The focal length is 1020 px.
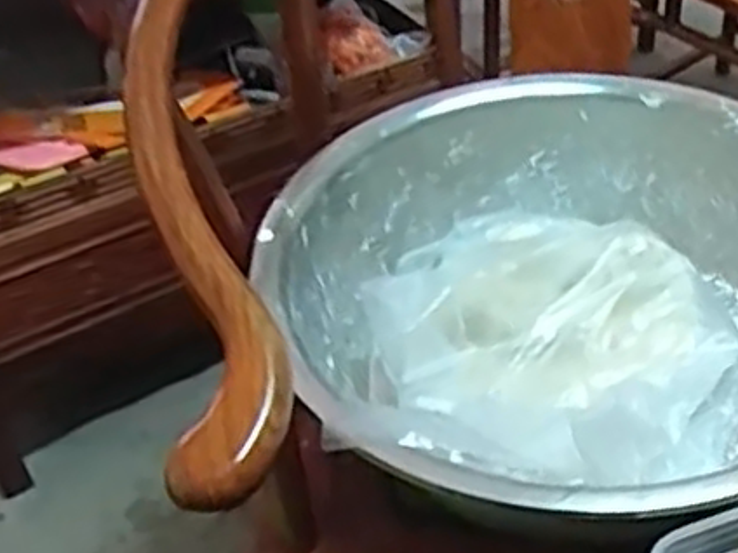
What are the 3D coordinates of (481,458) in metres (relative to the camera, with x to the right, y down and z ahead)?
(0.068, 0.107, 0.607)

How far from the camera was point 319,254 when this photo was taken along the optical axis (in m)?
0.882

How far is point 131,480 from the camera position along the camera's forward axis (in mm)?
1366

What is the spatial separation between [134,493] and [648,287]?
770mm

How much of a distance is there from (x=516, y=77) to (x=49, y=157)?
22.38 inches

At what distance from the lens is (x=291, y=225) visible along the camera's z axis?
85.5 cm

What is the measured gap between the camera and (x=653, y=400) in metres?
0.696

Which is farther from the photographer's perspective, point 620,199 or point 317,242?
point 620,199

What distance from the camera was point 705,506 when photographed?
1.938ft

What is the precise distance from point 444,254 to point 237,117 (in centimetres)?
46.0

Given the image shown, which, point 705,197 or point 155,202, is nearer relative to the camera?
point 155,202

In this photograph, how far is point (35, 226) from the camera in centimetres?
116.8

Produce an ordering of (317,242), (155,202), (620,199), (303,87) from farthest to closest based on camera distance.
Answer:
1. (303,87)
2. (620,199)
3. (317,242)
4. (155,202)

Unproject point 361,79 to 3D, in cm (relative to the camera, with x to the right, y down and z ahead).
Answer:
(-0.5, -24.5, 128.5)

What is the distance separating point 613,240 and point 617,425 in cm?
21.5

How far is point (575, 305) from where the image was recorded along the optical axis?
2.715 feet

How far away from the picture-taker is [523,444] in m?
0.619

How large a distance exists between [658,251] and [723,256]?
121 millimetres

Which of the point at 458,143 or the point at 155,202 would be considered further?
the point at 458,143

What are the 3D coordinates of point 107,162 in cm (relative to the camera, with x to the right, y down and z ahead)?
(-27.5, -12.6, 118.8)

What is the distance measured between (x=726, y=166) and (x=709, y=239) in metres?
0.074

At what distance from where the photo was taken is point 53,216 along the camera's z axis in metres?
1.169

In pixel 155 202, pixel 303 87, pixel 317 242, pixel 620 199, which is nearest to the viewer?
pixel 155 202
